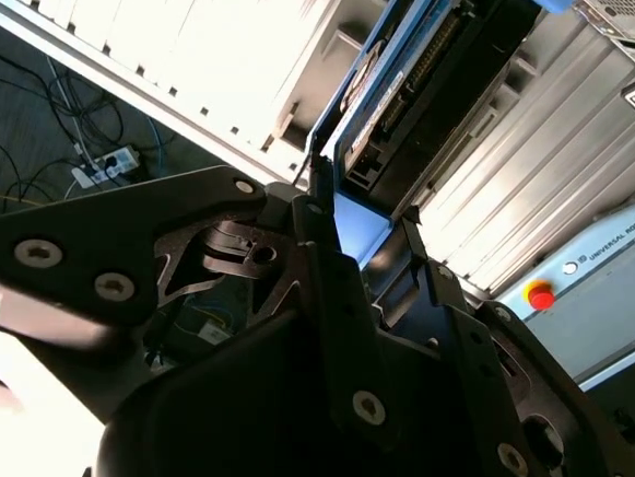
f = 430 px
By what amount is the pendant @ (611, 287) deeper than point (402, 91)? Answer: roughly 41.6 centimetres
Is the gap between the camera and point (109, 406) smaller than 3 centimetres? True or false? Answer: false
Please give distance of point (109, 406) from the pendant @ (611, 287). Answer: roughly 62.5 centimetres
